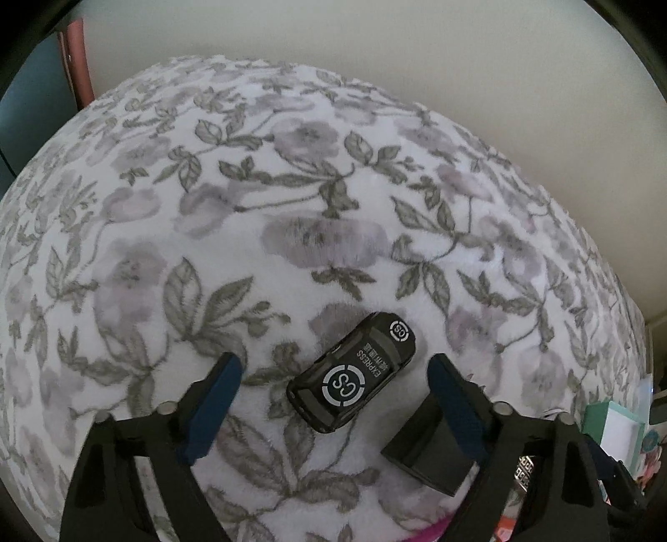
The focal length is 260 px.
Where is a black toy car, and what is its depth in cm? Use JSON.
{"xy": [353, 372], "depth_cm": 10.5}
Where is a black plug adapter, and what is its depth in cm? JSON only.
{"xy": [434, 442], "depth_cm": 9.5}
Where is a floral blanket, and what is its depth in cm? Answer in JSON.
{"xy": [292, 217], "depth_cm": 15.1}
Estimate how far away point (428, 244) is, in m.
0.160
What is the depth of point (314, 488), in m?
0.102
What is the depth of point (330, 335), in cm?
13.6
